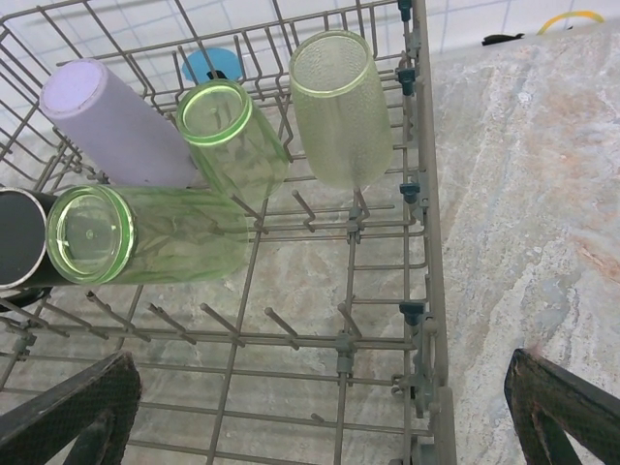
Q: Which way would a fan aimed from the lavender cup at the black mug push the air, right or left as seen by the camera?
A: Left
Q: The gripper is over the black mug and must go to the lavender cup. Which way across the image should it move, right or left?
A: Right
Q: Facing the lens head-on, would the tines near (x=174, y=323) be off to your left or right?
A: Right
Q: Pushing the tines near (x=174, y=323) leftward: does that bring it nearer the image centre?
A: No
